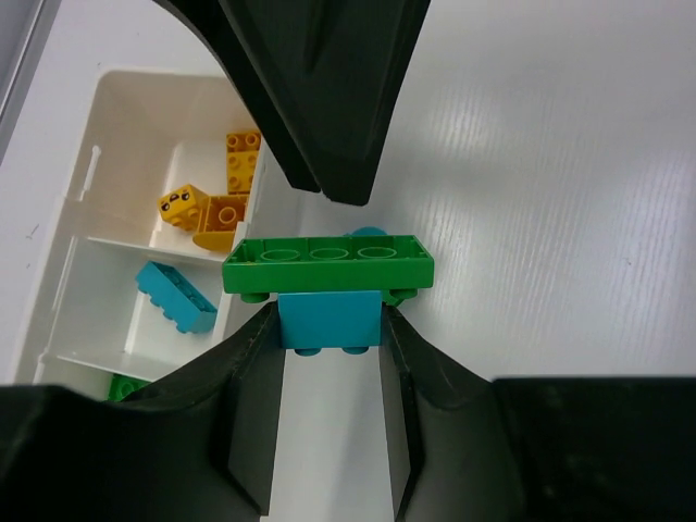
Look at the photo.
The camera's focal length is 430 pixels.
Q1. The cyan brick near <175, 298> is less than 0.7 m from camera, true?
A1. Yes.

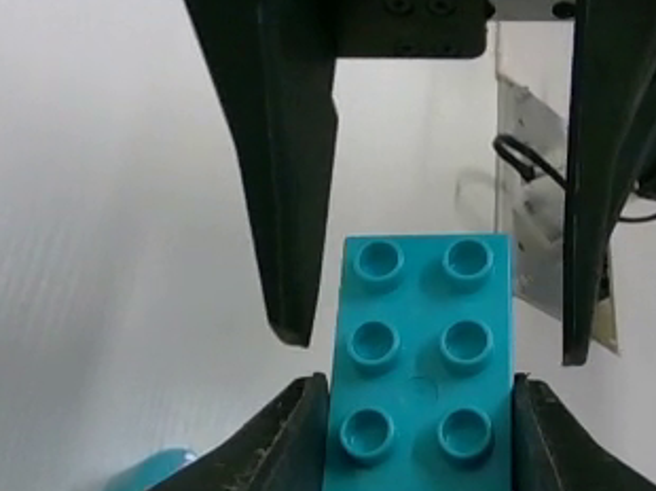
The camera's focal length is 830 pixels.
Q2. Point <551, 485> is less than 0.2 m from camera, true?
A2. Yes.

